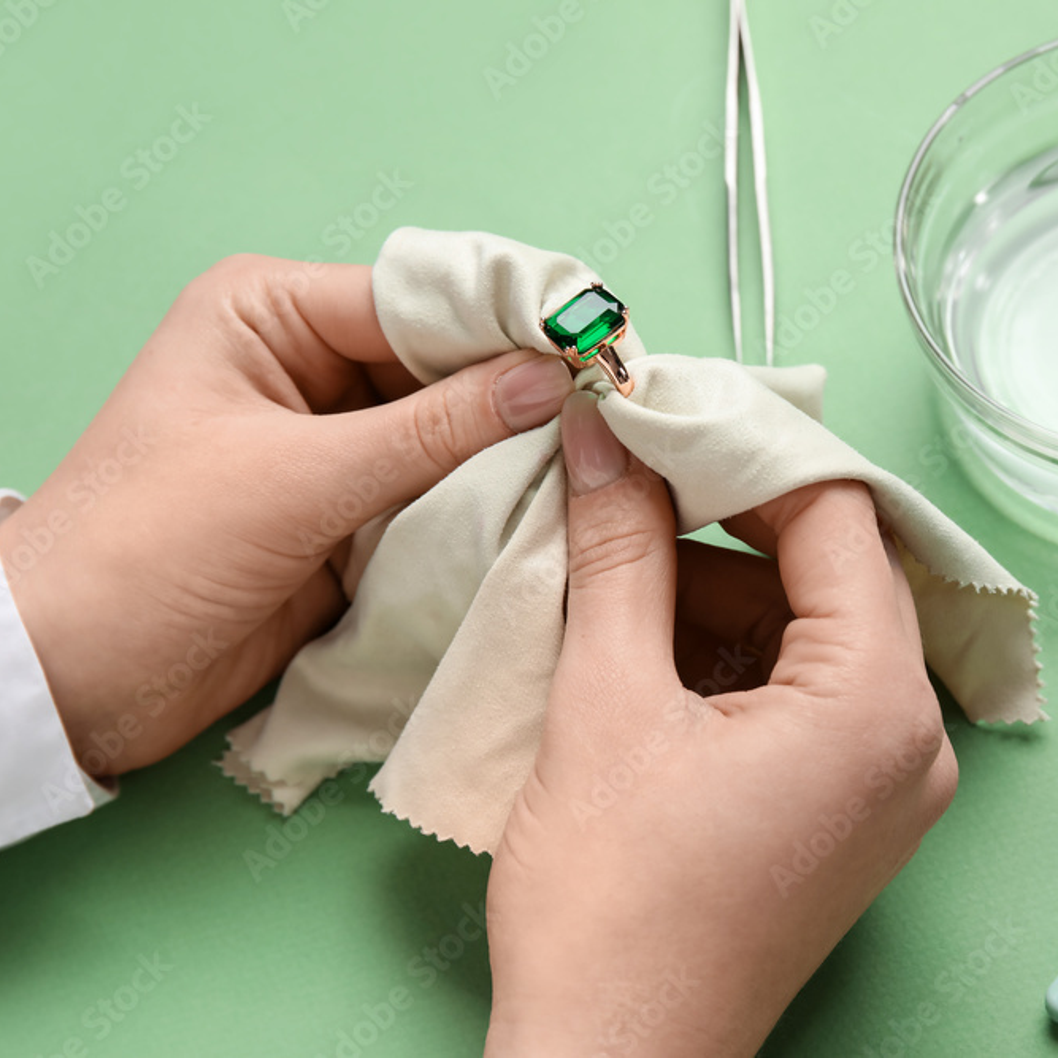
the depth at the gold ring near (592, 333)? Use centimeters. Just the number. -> 39.9
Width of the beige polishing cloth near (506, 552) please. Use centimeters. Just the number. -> 15.2
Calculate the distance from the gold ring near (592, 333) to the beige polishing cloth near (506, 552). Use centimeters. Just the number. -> 5.3
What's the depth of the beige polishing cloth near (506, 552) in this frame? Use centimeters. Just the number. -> 42.2
